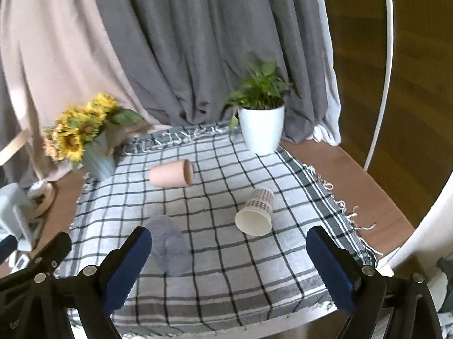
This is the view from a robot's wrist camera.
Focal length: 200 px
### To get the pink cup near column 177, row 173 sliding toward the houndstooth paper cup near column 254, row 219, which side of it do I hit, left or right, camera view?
Left.

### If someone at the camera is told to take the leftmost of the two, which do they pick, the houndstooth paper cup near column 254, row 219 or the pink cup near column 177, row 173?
The pink cup.

